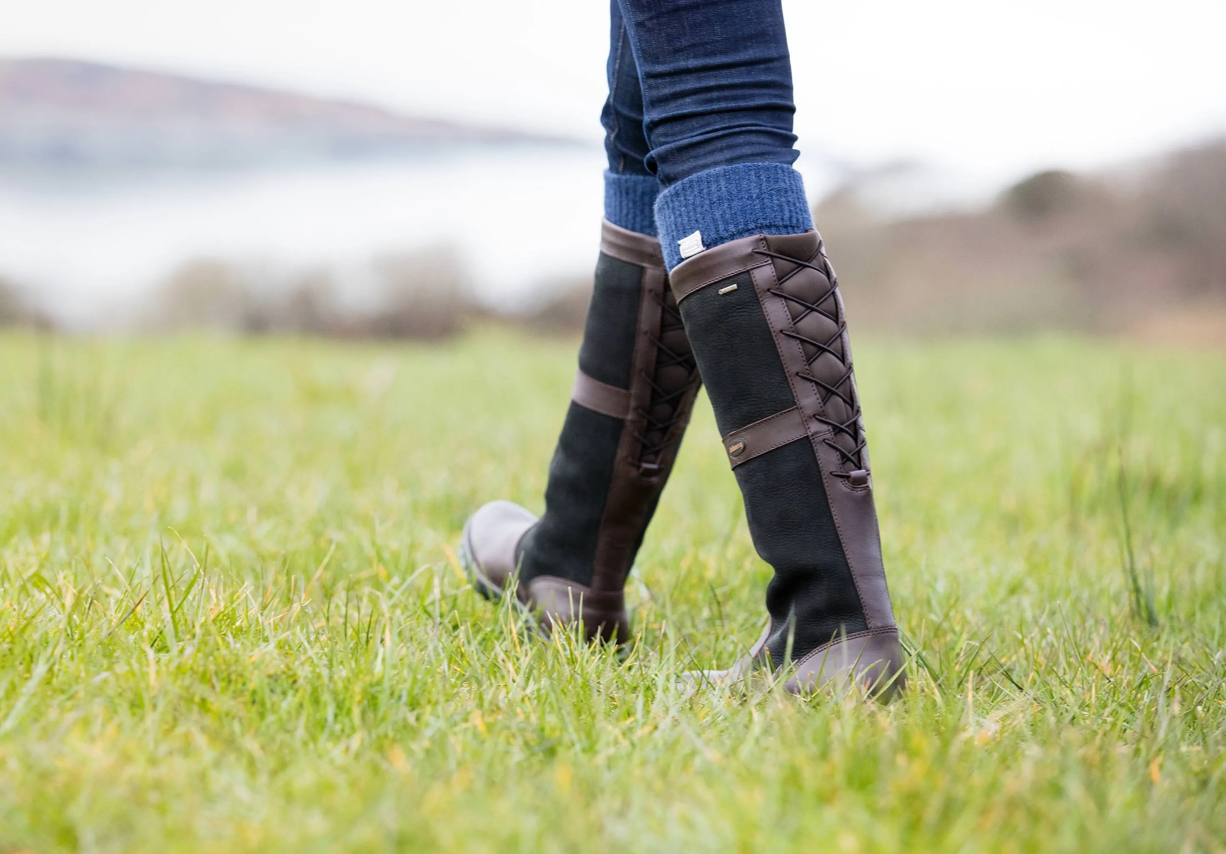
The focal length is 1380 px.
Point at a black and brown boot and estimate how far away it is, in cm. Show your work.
Pixel: (795, 456)
Opposite edges: (747, 239), (846, 680)
Size in the image = sqrt((846 - 747)^2 + (680 - 239)^2) = 452 px
True size: about 38.1 cm
Distance from the camera = focal length * true size / size in the image = 1380 * 38.1 / 452 = 116.3 cm
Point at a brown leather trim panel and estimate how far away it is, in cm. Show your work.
Pixel: (836, 490)
Opposite edges: (759, 270), (888, 623)
Size in the image = sqrt((888 - 759)^2 + (623 - 270)^2) = 376 px
True size: about 31.8 cm
Distance from the camera = focal length * true size / size in the image = 1380 * 31.8 / 376 = 116.7 cm
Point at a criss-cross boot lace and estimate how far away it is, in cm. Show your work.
Pixel: (823, 352)
Opposite edges: (798, 259), (860, 482)
Size in the image = sqrt((860 - 798)^2 + (482 - 259)^2) = 231 px
True size: about 19.5 cm
Distance from the camera = focal length * true size / size in the image = 1380 * 19.5 / 231 = 116.5 cm
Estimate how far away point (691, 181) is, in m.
1.161
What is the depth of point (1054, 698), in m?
1.189
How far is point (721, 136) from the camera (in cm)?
115.1
